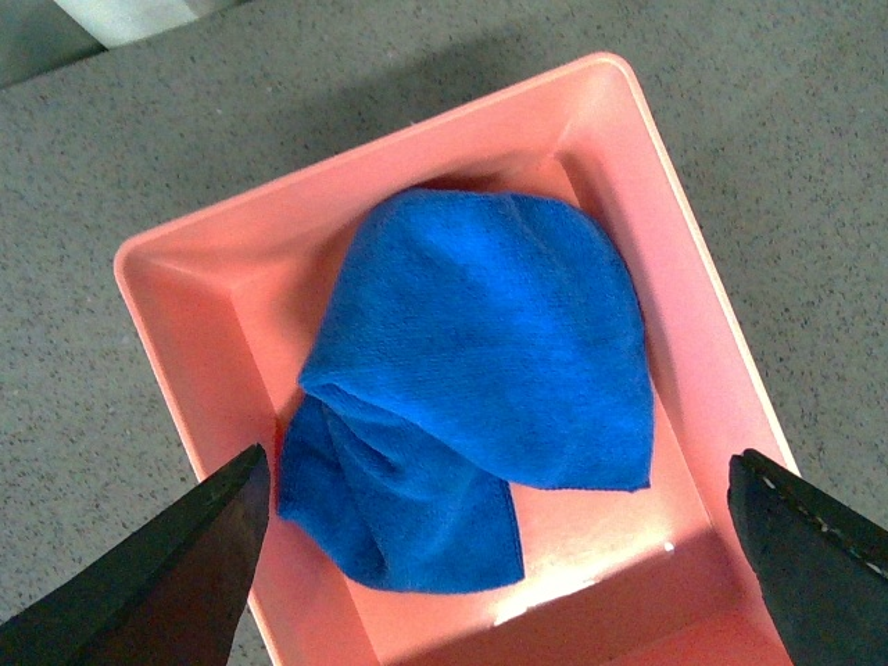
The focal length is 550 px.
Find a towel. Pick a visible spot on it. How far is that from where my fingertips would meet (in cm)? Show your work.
Where the fingertips would meet: at (487, 463), depth ≈ 10.0 cm
Towel: at (479, 396), depth ≈ 27.7 cm
Ahead = object depth - fingertip depth = 27.7 - 10.0 = 17.7 cm
Right of the fingertips ≈ 1.0 cm
Down from the fingertips ≈ 0.6 cm
Straight-line distance = sqrt(ahead^2 + right^2 + down^2) = sqrt(17.7^2 + 1.0^2 + 0.6^2) = 17.7 cm
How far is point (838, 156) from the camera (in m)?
0.343
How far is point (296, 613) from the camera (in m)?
0.273
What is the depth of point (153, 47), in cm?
34.3
